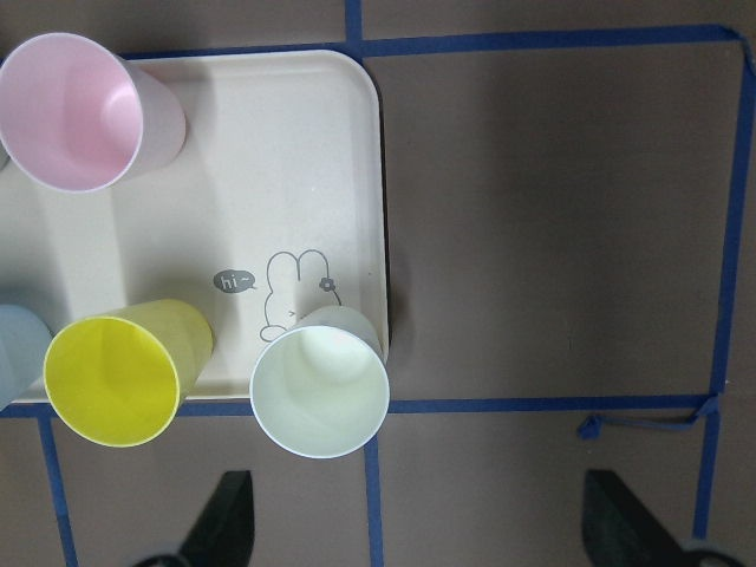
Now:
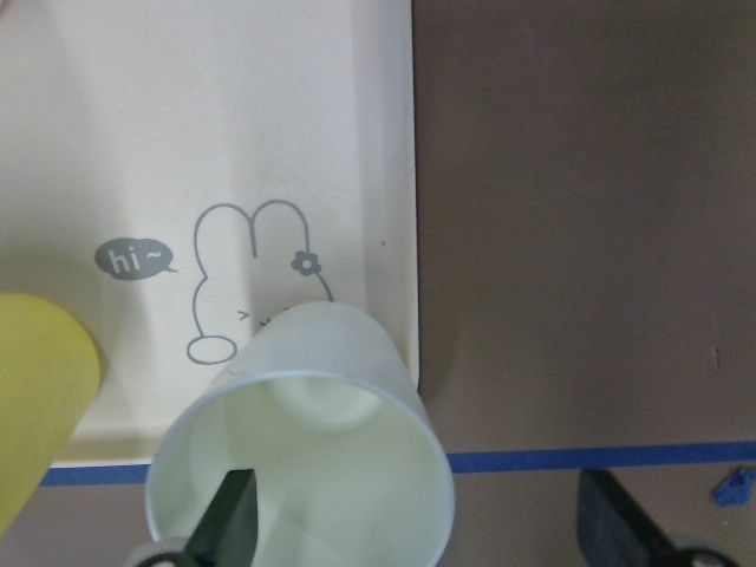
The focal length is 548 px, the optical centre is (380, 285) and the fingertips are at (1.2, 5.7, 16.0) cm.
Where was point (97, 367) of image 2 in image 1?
[211, 343]
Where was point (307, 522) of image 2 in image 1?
[325, 419]
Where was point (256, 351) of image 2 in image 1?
[298, 326]
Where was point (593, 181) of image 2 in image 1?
[485, 241]
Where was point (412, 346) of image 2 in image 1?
[385, 332]
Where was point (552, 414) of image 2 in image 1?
[471, 377]
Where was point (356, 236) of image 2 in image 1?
[354, 270]
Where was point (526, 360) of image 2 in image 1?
[453, 345]
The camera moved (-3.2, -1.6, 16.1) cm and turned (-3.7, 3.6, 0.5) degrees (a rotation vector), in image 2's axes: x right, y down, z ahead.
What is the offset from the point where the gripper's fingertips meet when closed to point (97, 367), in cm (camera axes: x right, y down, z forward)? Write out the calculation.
Match in image 1: (211, 343)
Lens distortion: small
Corrected for the turn = (211, 343) rotated by (3.7, -3.6, -0.5) degrees = (174, 310)
Parallax in x = 174 - 97 = 77 px
Pixels from centre = 174 - 380 = -206 px
Depth = (focal length * move right - pixels from centre * move ahead) / parallax = (548 * (-3.2) - (-206) * 16.1) / 77 = (-1753.6 - (-3316.6)) / 77 = 1563 / 77 = 20.3 cm
Right of the camera = (x - centre x) * depth / focal length = (97 - 380) * 20.3 / 548 = -10.5 cm
Down from the camera = (y - centre y) * depth / focal length = (367 - 285) * 20.3 / 548 = 3.0 cm
From the fingertips = (right, down, depth) - fingertips = (-10.5, 3.0, 20.3) - (1.2, 5.7, 16.0) = (-11.7, -2.7, 4.3) cm
Is that point where the fingertips would close? no
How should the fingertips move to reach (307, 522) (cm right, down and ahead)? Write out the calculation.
Match in image 1: (325, 419)
Lens distortion: small
Corrected for the turn = (325, 419) rotated by (3.7, -3.6, -0.5) degrees = (292, 384)
Parallax in y = 384 - 522 = -138 px
Pixels from centre = 384 - 285 = 99 px
Depth = (focal length * move down - pixels from centre * move ahead) / parallax = (548 * (-1.6) - 99 * 16.1) / (-138) = (-876.8 - 1593.9) / (-138) = -2470.7 / (-138) = 17.9 cm
Right of the camera = (x - centre x) * depth / focal length = (307 - 380) * 17.9 / 548 = -2.4 cm
Down from the camera = (y - centre y) * depth / focal length = (522 - 285) * 17.9 / 548 = 7.7 cm
From the fingertips = (right, down, depth) - fingertips = (-2.4, 7.7, 17.9) - (1.2, 5.7, 16.0) = (-3.6, 2.0, 1.9) cm
Is that point where the fingertips would close? no
